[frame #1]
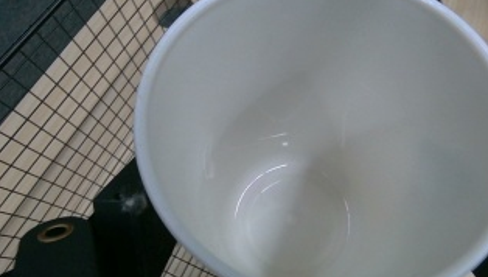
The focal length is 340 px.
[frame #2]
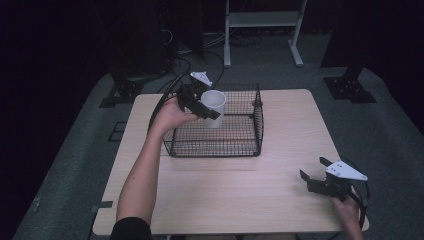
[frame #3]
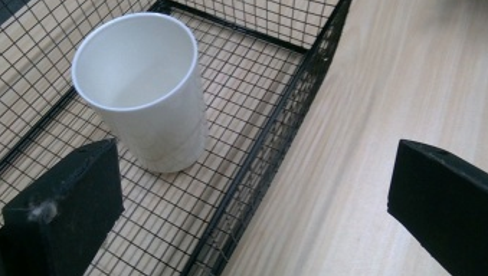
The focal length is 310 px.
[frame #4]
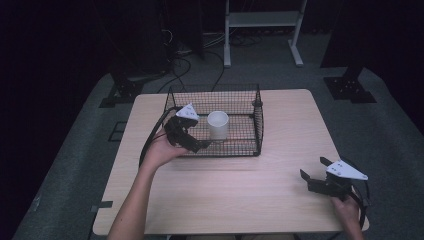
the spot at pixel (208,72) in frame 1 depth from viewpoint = 2.9 in
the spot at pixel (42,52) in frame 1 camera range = 40.6 in
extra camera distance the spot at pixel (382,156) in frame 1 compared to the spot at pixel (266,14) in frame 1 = 0.9 in
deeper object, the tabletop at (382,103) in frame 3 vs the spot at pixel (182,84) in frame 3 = the tabletop at (382,103) in frame 3
